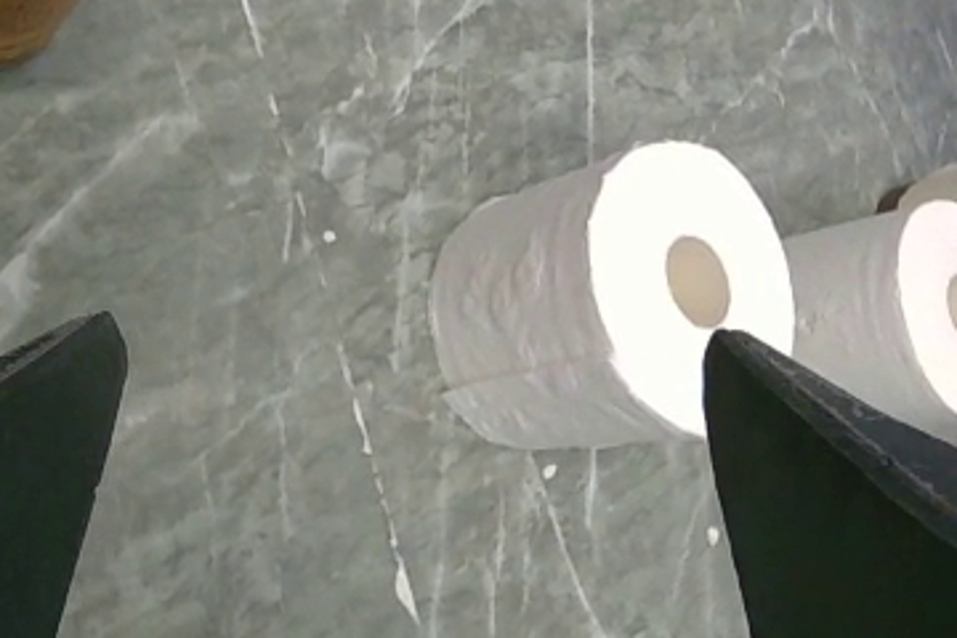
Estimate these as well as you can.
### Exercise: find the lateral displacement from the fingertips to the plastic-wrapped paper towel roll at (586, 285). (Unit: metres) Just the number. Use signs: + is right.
0.051

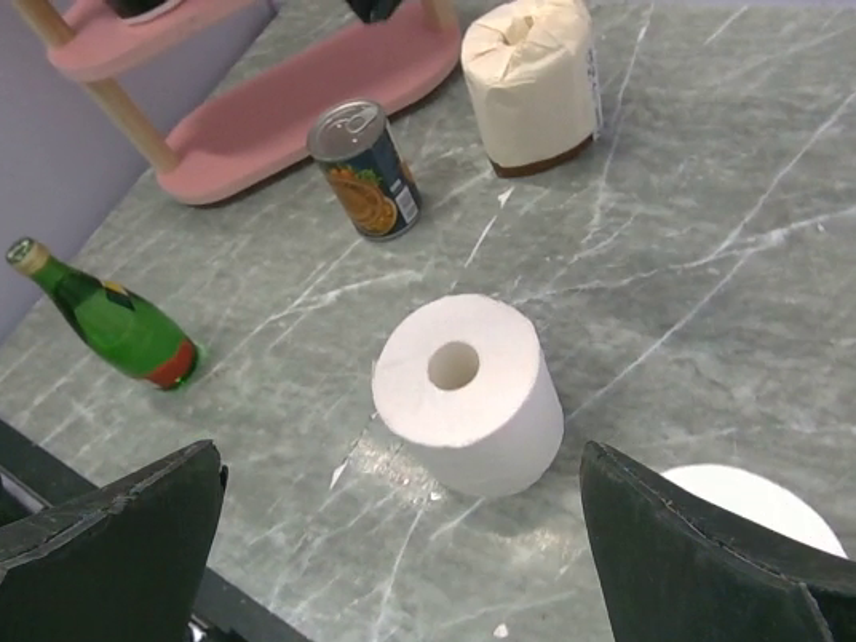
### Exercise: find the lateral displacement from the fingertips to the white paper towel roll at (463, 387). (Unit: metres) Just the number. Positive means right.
0.032

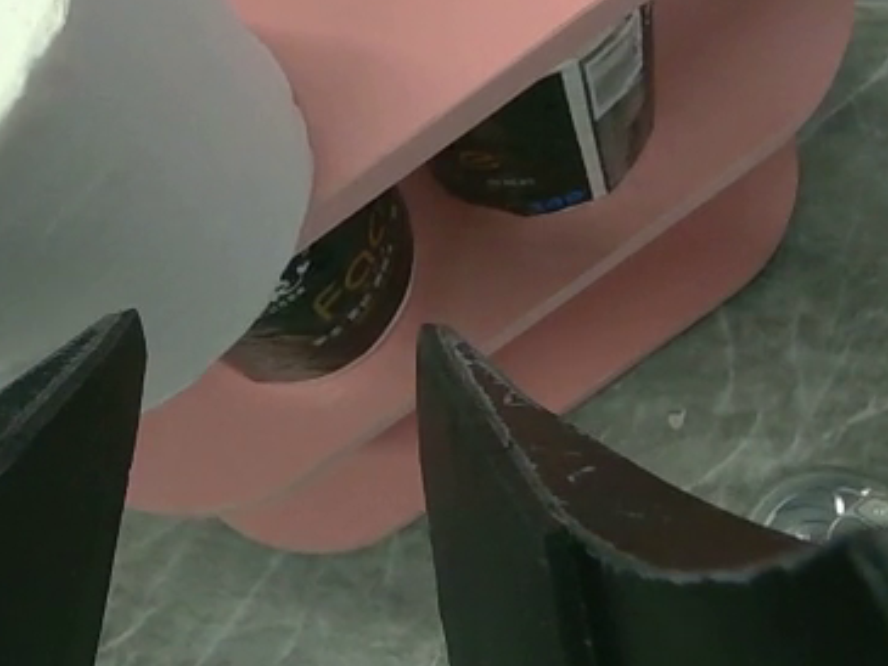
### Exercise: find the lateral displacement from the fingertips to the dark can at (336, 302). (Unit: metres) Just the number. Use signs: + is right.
0.012

